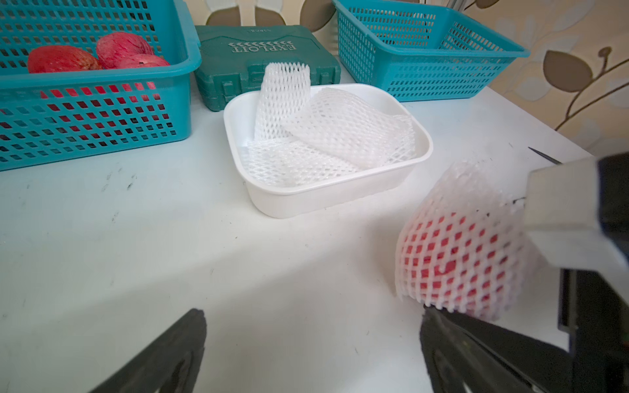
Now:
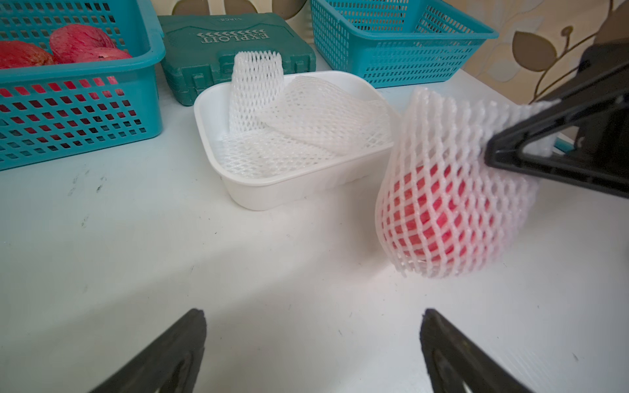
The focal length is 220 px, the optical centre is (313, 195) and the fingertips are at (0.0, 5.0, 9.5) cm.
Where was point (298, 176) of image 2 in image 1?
[322, 187]
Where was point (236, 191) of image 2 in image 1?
[258, 198]
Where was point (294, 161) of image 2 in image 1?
[317, 171]
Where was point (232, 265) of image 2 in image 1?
[249, 270]
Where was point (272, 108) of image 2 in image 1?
[297, 118]
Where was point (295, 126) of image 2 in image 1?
[319, 137]
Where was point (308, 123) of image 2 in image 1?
[332, 134]
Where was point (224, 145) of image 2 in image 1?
[249, 151]
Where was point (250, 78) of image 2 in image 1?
[278, 88]
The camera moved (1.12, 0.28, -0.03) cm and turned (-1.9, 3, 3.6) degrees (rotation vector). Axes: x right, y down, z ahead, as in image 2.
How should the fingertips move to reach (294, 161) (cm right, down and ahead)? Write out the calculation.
Match in image 1: (317, 171)
Lens distortion: small
With the camera's turn undone = (317, 171) rotated by (1.9, -3, -3.6) degrees = (304, 164)
Shift in x = 304 - 294 = 10 px
Pixels from centre = 304 - 313 = -9 px
Depth = (focal length * move right - pixels from centre * move ahead) / shift = (220 * 1.12 - (-9) * (-0.03)) / 10 = (246.4 - 0.27) / 10 = 246.13 / 10 = 24.6 cm
Right of the camera: about -2.2 cm
Down from the camera: about -3.5 cm
From the fingertips = (right, down, depth) - fingertips = (-2.2, -3.5, 24.6) - (0.0, 5.0, 9.5) = (-2.2, -8.5, 15.1) cm
Between the fingers? no
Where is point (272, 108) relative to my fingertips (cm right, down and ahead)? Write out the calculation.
Match in image 1: (297, 118)
Lens distortion: small
With the camera's turn undone = (297, 118) rotated by (1.9, -3, -3.6) degrees = (280, 111)
Shift in x = 280 - 272 = 8 px, too small to triangulate
Depth by eye: about 27.6 cm
Right of the camera: about -5.2 cm
Down from the camera: about -10.2 cm
From the fingertips = (right, down, depth) - fingertips = (-5.2, -10.2, 27.6) - (0.0, 5.0, 9.5) = (-5.2, -15.2, 18.1) cm
Between the fingers? no
